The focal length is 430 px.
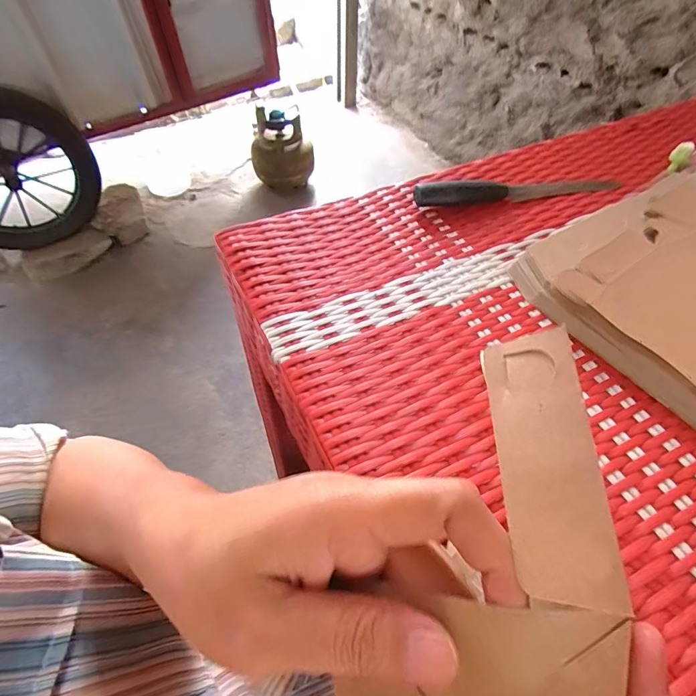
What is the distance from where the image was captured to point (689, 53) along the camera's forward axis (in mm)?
1080

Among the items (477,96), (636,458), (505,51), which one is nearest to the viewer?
(636,458)

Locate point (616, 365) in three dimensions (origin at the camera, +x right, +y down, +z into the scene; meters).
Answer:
(0.221, 0.014, 0.352)

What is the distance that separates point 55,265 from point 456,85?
1696mm

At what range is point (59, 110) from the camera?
1.147 metres

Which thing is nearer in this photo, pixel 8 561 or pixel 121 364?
pixel 8 561

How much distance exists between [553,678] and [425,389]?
226mm

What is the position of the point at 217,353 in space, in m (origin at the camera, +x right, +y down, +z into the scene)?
(-0.384, 0.017, 1.261)

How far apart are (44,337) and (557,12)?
73.38 inches

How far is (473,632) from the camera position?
0.395ft

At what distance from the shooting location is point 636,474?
297 mm

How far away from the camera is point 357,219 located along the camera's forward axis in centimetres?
46.2

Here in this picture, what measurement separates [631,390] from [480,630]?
0.294 metres

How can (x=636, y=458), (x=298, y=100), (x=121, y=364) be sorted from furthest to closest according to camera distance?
(x=298, y=100), (x=121, y=364), (x=636, y=458)

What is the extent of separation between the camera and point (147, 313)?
132.8 cm

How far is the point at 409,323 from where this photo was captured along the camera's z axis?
0.375 meters

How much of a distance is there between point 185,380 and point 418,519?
1.184m

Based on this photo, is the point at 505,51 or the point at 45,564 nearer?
the point at 45,564

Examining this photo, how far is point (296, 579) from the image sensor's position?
0.132m

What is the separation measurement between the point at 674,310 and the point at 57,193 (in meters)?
1.589

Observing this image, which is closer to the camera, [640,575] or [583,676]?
[583,676]

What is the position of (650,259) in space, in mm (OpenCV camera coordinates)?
(274, -80, 387)

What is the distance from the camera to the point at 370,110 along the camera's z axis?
7.519 ft
